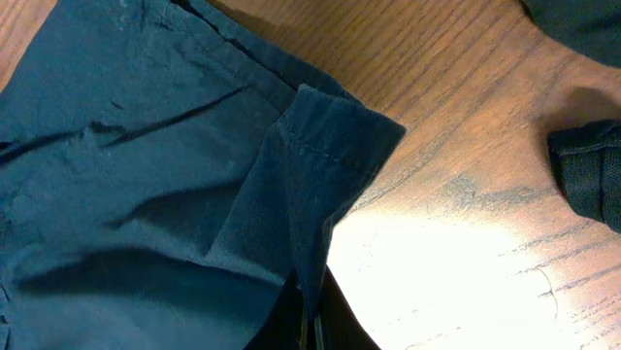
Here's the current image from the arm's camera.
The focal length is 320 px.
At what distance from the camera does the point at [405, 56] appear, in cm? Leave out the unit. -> 16.3
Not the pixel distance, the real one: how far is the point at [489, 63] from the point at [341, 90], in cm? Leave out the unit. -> 7.5
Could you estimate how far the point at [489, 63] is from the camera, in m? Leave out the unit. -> 0.155
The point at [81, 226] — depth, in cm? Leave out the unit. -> 23.8
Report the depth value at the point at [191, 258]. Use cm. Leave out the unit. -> 21.5
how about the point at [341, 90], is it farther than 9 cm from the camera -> yes
